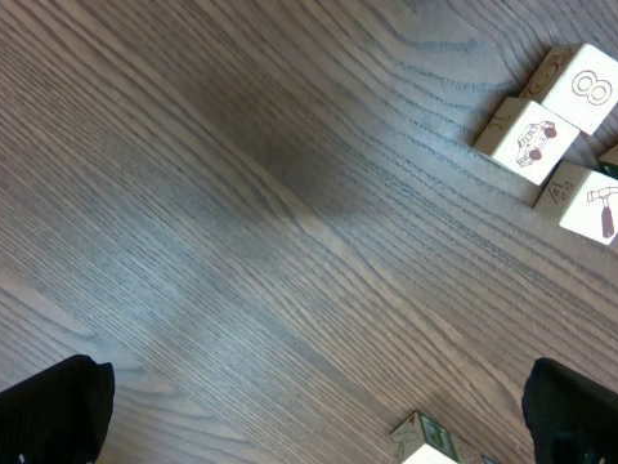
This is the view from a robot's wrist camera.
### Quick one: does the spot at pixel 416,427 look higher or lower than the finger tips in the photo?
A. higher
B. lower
B

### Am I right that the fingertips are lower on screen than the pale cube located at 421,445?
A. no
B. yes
A

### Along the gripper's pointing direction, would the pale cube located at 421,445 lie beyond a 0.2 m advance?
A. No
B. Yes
A

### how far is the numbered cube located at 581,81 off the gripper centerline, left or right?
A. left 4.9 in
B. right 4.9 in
B

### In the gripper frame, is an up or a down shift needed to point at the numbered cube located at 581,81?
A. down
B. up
B

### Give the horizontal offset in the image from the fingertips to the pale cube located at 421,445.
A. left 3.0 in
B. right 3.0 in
B

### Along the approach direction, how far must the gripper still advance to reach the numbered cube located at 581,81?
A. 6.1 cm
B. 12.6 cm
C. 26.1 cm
B

